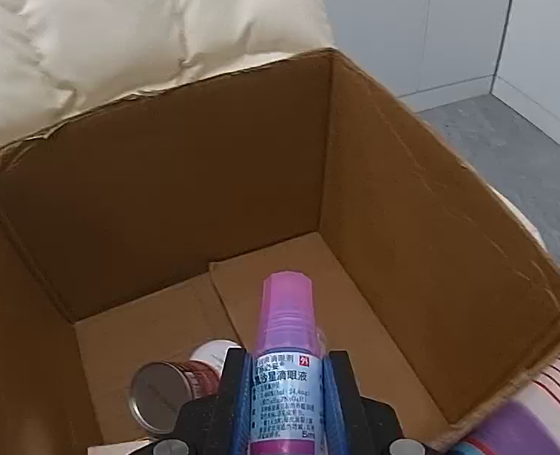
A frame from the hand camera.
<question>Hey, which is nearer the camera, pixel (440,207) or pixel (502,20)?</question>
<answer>pixel (440,207)</answer>
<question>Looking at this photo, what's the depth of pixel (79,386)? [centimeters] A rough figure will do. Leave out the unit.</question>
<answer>36</answer>
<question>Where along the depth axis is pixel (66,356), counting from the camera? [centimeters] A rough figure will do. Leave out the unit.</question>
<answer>36</answer>
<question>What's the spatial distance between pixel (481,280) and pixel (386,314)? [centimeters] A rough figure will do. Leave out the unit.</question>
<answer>15</answer>
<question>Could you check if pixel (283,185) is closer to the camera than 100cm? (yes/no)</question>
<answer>yes</answer>
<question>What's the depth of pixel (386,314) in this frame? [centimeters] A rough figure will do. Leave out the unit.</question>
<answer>41</answer>
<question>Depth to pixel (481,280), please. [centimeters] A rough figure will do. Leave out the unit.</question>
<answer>27</answer>
